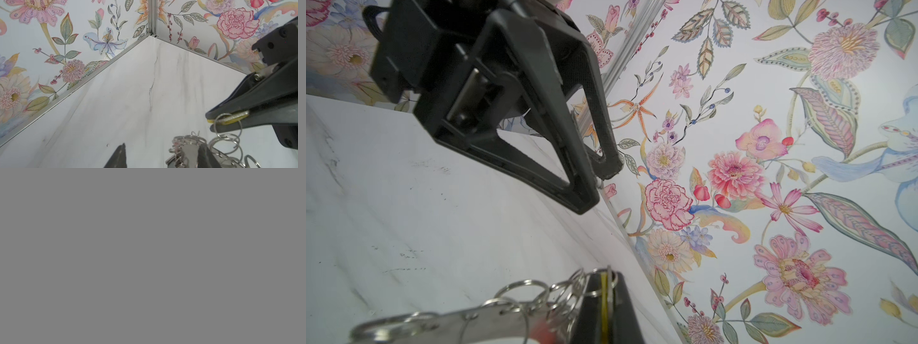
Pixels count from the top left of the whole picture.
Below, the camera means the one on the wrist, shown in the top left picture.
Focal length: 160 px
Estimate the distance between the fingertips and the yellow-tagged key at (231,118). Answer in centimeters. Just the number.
5.5
